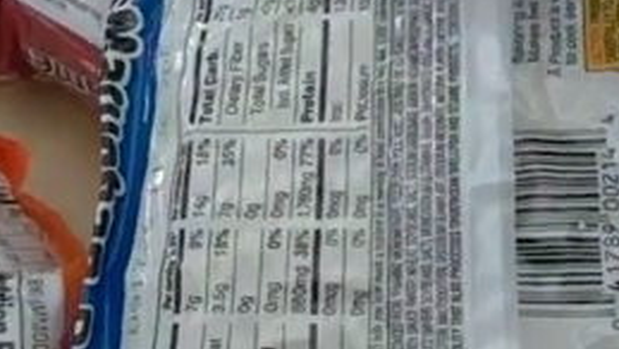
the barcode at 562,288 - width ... 1.4 centimeters.
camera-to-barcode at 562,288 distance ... 12.5 centimeters.
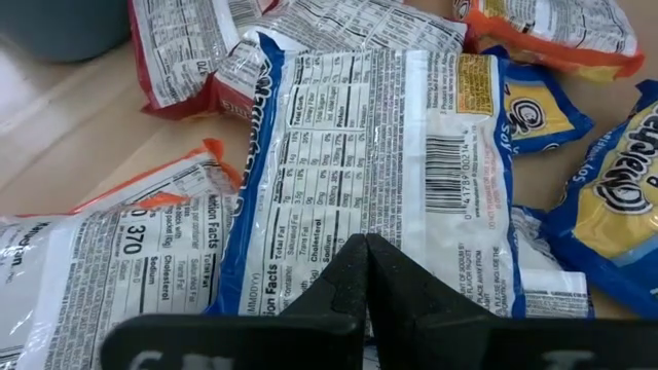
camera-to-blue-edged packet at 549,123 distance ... 20.4 centimeters.
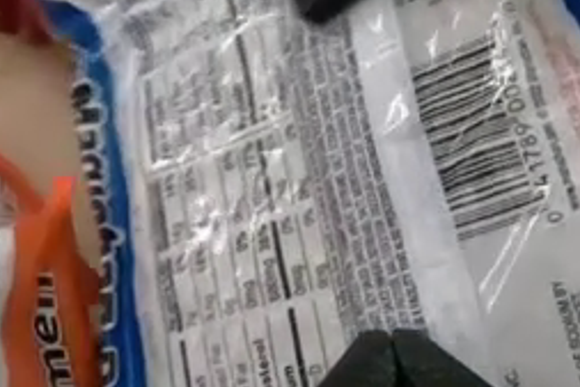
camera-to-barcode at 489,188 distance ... 12.7 centimeters.
